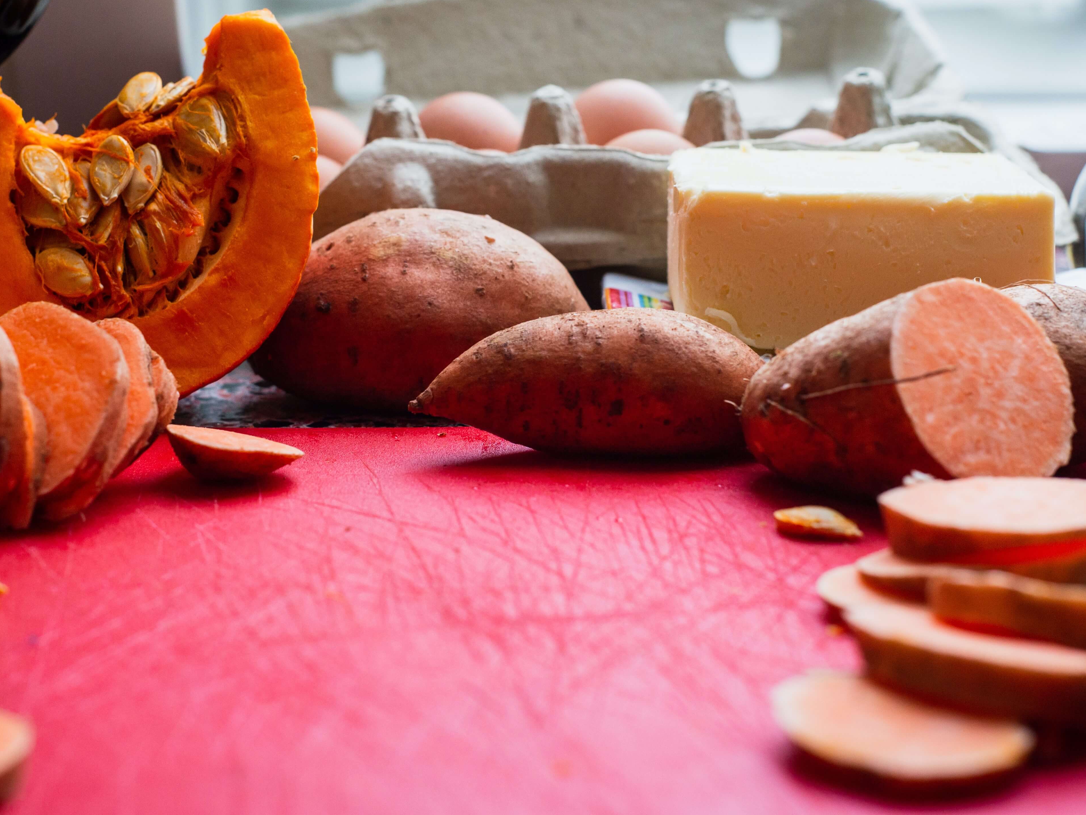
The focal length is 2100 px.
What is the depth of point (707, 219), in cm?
63.7
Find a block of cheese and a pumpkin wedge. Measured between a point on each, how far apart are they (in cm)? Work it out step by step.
Block of cheese: at (843, 232), depth ~ 63.3 cm
Pumpkin wedge: at (111, 196), depth ~ 60.6 cm
Difference in the image plane ~ 21.7 cm
Depth difference = 63.3 - 60.6 = 2.7 cm
Straight-line distance = sqrt(difference in the image plane**2 + depth difference**2) = sqrt(21.7**2 + 2.7**2) = 21.9 cm
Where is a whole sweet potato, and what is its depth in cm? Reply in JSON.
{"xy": [603, 385], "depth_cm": 58.2}
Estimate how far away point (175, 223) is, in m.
0.613
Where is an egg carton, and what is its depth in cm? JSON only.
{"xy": [647, 45], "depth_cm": 96.6}
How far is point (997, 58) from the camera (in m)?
1.174
